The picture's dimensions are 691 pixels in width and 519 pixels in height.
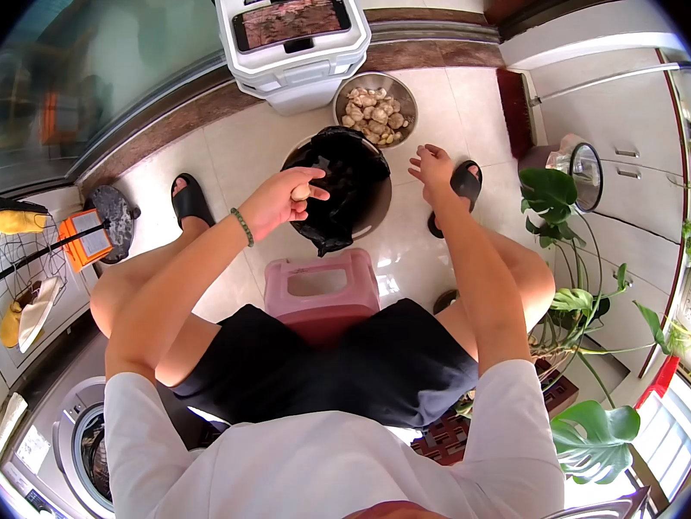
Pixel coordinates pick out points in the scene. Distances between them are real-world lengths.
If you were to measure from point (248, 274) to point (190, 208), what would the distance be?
284mm

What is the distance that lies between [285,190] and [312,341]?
0.282 m

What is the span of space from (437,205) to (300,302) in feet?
1.228

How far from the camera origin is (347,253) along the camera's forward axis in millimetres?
808

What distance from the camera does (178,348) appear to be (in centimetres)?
35.3

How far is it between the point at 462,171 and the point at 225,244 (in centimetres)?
72.5

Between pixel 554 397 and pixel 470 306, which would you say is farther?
pixel 554 397

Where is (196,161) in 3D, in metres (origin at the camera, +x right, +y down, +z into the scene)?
(-0.449, -0.302, 0.675)

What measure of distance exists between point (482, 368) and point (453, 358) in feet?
0.329

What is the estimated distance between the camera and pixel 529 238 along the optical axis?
905mm

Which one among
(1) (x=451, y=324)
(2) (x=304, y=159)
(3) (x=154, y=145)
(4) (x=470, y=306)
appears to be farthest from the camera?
(3) (x=154, y=145)

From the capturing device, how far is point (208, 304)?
807mm

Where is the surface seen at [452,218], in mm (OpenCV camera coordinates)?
(167, -65, 390)

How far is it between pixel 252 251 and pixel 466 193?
0.688 meters

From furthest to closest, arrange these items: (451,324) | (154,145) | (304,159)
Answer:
(154,145), (304,159), (451,324)

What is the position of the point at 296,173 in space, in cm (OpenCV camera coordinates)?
(-6.6, -11.7, 34.6)

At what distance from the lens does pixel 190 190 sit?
66.7 cm

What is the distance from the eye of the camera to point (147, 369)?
248mm

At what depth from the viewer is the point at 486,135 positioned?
754 millimetres

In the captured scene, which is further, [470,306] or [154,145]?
[154,145]

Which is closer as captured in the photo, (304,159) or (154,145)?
(304,159)

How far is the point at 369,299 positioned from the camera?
61.1cm

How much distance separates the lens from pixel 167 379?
322mm
